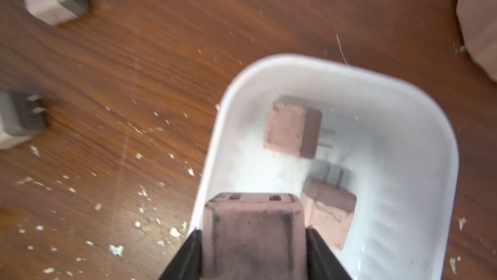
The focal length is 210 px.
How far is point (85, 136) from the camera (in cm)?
21.9
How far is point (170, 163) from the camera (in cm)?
21.0
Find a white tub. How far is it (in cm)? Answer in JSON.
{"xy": [388, 133], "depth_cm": 19.5}
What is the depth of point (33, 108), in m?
0.212
